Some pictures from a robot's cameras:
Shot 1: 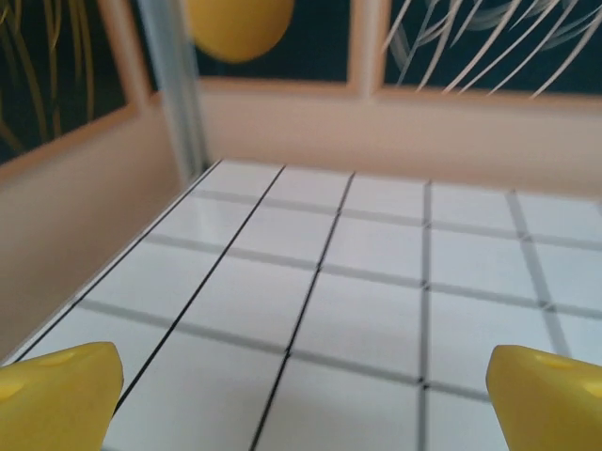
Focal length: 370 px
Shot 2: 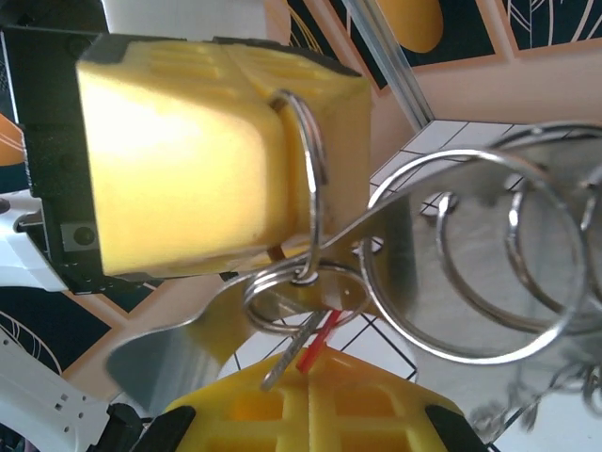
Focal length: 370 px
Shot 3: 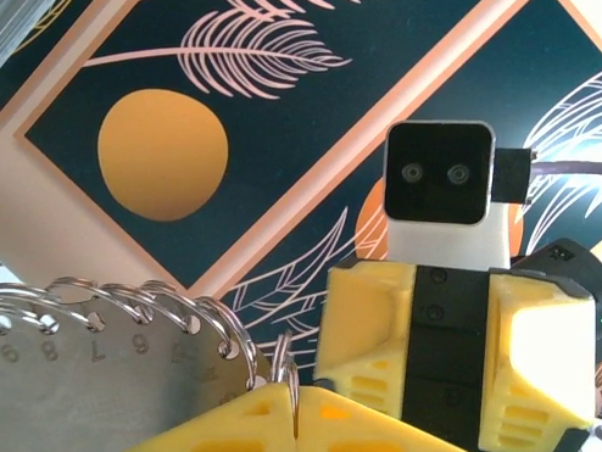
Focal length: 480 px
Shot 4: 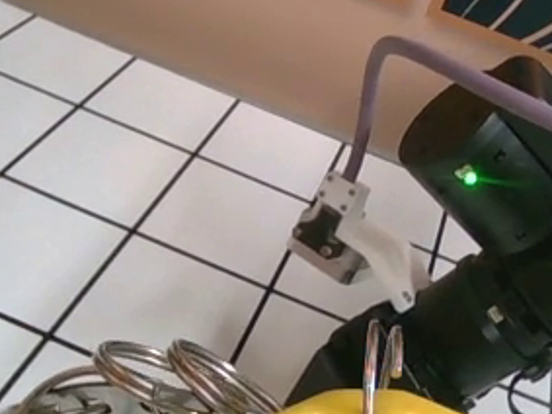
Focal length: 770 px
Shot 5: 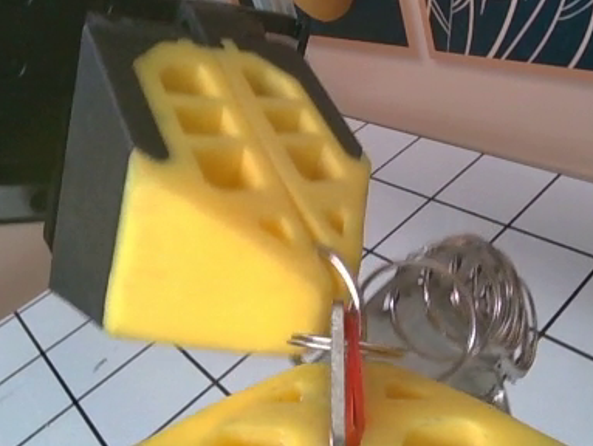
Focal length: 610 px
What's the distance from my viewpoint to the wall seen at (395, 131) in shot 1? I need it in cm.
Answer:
49.0 cm
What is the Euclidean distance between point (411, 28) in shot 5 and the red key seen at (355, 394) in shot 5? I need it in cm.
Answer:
70.9 cm
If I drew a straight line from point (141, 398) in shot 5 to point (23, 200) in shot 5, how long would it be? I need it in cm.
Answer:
45.5 cm
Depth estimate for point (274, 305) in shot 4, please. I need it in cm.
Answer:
51.1 cm
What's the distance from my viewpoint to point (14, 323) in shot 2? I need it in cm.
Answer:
67.7 cm
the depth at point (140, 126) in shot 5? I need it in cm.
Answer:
10.1 cm
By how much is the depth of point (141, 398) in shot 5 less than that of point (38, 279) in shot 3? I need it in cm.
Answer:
9.9 cm
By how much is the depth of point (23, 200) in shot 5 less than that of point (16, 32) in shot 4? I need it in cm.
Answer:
52.1 cm
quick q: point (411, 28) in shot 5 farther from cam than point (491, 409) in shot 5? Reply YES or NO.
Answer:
YES
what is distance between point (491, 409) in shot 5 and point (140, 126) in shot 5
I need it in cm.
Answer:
6.8 cm
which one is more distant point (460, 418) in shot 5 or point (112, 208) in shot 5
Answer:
Point (112, 208) in shot 5
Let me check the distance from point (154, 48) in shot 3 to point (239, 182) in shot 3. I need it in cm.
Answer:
20.5 cm
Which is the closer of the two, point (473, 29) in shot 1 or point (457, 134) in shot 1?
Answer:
Point (473, 29) in shot 1
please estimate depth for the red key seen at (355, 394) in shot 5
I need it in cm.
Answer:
7.4 cm
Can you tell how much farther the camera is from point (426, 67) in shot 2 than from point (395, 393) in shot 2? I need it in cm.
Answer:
65.7 cm
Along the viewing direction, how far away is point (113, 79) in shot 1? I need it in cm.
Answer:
42.2 cm
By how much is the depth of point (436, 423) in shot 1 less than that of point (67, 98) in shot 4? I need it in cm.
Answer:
38.8 cm
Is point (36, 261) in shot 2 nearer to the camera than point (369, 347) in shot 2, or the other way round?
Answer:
Point (36, 261) in shot 2
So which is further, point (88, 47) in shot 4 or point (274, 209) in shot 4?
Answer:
Point (88, 47) in shot 4
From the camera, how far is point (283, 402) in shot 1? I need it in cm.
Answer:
25.1 cm
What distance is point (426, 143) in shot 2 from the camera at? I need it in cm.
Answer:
73.7 cm
